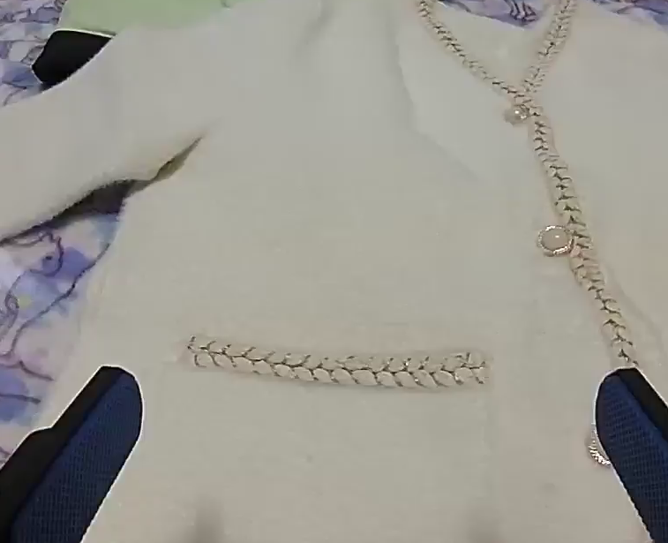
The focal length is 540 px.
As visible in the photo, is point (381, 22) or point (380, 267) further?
point (381, 22)

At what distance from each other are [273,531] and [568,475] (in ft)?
0.427

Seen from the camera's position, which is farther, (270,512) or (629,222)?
(629,222)

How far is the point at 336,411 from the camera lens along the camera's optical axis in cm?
24.9

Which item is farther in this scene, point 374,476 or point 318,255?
point 318,255

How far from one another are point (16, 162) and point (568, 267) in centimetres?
40.2

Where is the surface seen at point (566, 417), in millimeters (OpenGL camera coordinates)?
(106, -69, -229)

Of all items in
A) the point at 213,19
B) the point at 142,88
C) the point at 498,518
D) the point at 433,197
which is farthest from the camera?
the point at 213,19

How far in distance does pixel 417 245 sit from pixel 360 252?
3.3 centimetres

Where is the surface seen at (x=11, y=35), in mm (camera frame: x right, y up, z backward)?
(-398, 273, -530)

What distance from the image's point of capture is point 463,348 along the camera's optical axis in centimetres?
26.1

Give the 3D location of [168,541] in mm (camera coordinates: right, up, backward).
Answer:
(-73, -120, -212)

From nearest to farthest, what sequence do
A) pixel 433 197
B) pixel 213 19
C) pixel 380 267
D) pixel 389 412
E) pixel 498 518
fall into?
pixel 498 518
pixel 389 412
pixel 380 267
pixel 433 197
pixel 213 19

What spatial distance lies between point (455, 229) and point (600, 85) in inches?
8.83

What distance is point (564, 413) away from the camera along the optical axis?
0.230 meters

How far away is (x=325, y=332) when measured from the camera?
276 millimetres

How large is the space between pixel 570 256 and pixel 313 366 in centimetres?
16.0

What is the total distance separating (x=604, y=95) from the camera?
39.8 cm

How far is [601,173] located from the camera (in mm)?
344

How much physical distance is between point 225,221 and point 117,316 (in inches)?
3.47

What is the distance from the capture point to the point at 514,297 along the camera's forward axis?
278mm

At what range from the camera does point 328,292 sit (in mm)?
291

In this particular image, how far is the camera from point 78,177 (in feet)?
1.134
